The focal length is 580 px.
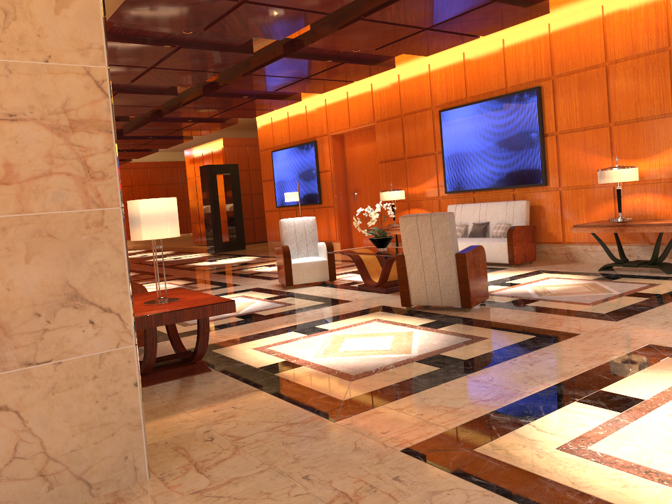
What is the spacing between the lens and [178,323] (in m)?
6.16

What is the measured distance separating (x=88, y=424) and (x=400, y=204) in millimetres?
9162

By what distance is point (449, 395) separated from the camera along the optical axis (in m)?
3.29

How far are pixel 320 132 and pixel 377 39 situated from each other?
5.38 meters

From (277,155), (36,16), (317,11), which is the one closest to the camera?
(36,16)

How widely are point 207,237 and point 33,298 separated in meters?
14.6

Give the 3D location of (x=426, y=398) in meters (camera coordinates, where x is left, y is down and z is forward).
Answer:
(-0.51, 0.95, 3.27)

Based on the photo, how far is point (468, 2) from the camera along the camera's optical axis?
6.64 m

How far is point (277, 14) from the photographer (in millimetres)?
6469

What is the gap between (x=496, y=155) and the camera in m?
9.20

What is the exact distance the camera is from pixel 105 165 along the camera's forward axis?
2.45m

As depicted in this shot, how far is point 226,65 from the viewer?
8.54m

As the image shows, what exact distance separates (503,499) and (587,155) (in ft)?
22.5

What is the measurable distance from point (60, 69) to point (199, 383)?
231 cm

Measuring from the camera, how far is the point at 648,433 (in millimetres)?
2587

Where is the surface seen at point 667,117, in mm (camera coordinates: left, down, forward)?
(-4069, -1363, 7147)

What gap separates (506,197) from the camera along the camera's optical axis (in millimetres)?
9188

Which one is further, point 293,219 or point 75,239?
point 293,219

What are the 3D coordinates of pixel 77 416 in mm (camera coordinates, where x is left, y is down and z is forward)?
(1056, 767, 2378)

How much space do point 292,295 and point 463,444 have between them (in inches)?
195

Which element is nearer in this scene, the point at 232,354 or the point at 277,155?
the point at 232,354

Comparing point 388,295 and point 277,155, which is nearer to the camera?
point 388,295

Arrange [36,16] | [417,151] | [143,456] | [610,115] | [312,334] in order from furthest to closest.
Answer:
[417,151]
[610,115]
[312,334]
[143,456]
[36,16]
